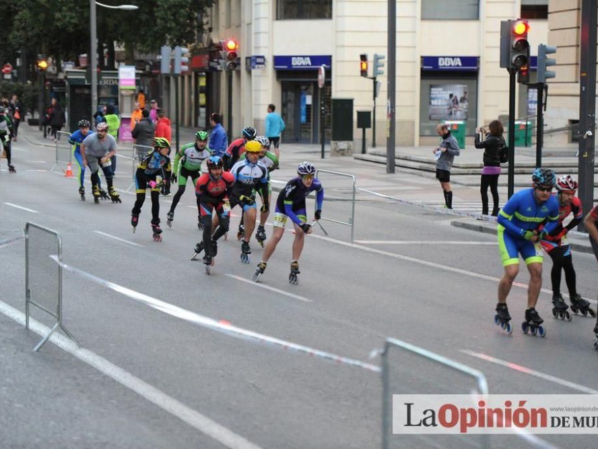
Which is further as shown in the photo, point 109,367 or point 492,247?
point 492,247

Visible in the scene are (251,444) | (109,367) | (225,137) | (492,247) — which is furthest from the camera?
(225,137)

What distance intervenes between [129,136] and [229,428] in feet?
130

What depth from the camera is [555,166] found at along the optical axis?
94.2ft

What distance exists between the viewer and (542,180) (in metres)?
10.6

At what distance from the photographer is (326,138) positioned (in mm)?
46802

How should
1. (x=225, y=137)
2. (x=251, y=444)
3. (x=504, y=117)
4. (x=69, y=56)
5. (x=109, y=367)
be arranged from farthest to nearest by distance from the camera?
(x=69, y=56) → (x=504, y=117) → (x=225, y=137) → (x=109, y=367) → (x=251, y=444)

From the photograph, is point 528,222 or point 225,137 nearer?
point 528,222

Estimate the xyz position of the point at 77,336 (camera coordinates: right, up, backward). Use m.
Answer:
(-2.16, -1.09, -10.48)

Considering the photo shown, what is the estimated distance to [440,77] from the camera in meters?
43.9

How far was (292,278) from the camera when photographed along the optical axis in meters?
13.7

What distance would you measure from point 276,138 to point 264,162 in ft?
53.1

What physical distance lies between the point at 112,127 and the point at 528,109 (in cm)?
1842

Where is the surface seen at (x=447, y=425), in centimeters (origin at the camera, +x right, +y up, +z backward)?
(76, -102, -547)

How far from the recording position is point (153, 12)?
49.7m

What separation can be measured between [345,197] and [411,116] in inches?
781

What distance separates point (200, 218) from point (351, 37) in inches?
1067

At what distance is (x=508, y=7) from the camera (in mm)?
42970

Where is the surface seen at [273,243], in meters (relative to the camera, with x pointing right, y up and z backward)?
(-0.32, -0.24, -13.77)

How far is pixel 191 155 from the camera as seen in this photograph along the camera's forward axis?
1869 centimetres

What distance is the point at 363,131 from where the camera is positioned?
37633 millimetres

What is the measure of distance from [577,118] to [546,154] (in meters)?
2.98

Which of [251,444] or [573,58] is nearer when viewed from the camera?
[251,444]
